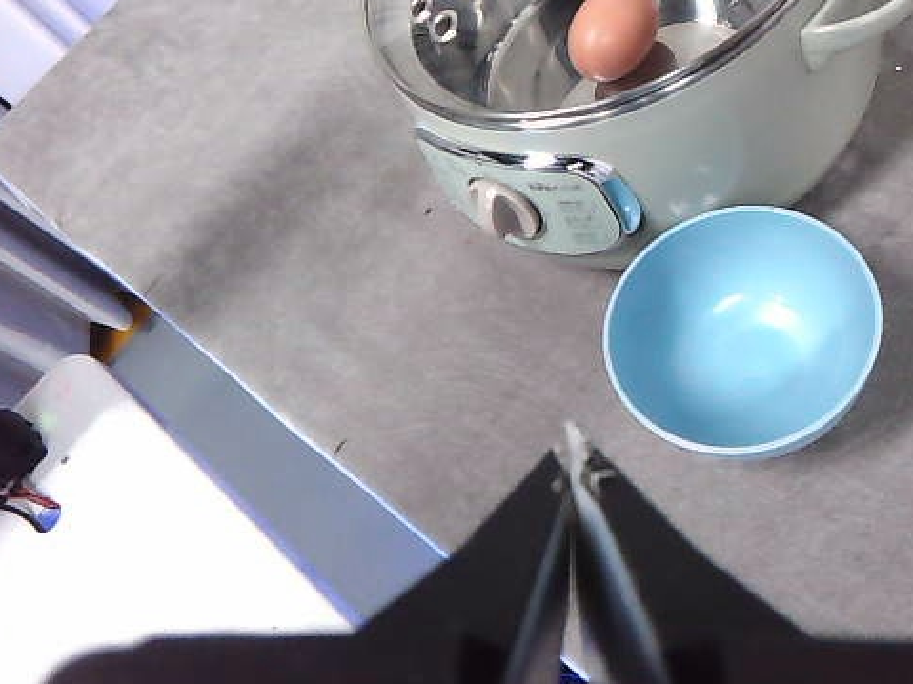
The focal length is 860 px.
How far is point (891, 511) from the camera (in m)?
0.366
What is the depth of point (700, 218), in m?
0.395
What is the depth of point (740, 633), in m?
0.080
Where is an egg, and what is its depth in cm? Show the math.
Location: (612, 29)
Opposite edges: (584, 0), (643, 60)
Apparent size = sqrt((643 - 584)^2 + (60 - 0)^2) = 84 px
Physical size ≈ 4.3 cm
Depth = focal length * physical size / apparent size = 860 * 4.3 / 84 = 44.0 cm
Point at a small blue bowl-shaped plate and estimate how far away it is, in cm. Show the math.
Location: (744, 322)
Opposite edges: (607, 314), (878, 347)
Apparent size = sqrt((878 - 607)^2 + (347 - 314)^2) = 273 px
Physical size ≈ 12.1 cm
Depth = focal length * physical size / apparent size = 860 * 12.1 / 273 = 38.1 cm
